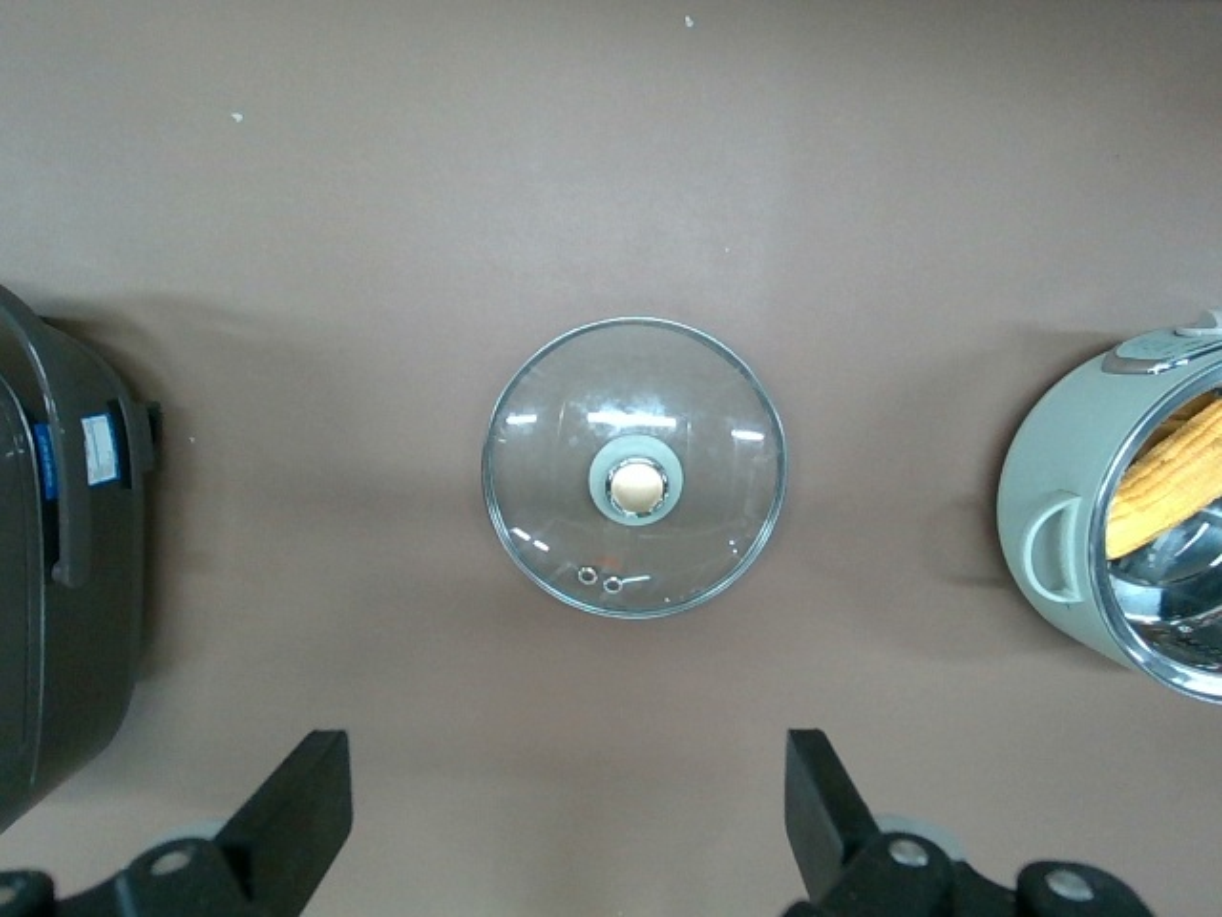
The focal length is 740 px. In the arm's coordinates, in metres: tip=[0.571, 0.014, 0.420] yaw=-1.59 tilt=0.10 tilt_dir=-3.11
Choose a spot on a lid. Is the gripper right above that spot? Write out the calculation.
Lid: pixel (634, 449)
Spot straight below the gripper: (600, 450)
Offset right in the picture: about 0.026 m
Offset up in the picture: about 0.000 m
Picture right, in the arm's axes = (cos(yaw), sin(yaw)) = (cos(-1.59), sin(-1.59)) = (-0.019, -1.000)
Picture up, in the arm's axes = (-sin(yaw), cos(yaw)) = (1.000, -0.019)
Move = offset right * picture right + offset up * picture up = 0.026 * (-0.019, -1.000) + 0.000 * (1.000, -0.019) = (0.000, -0.026) m
New position = tip + move = (0.571, 0.014) + (0.000, -0.026) = (0.571, -0.012) m
Length of the move = sqrt(0.000^2 + (-0.026)^2) = 0.026 m
Lined up (within 0.02 m)? 0.026 >= 0.02, so no
